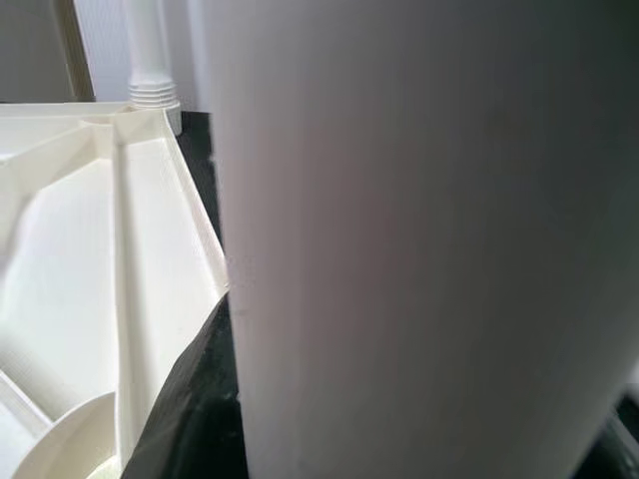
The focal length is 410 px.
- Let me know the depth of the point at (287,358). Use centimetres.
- 6.1 cm
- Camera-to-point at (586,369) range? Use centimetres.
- 6.0 cm
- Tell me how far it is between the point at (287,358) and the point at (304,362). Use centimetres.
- 0.3 cm
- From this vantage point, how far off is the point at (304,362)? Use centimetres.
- 6.1 cm
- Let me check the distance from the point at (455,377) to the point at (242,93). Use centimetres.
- 5.1 cm
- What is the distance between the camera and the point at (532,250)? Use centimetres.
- 5.3 cm
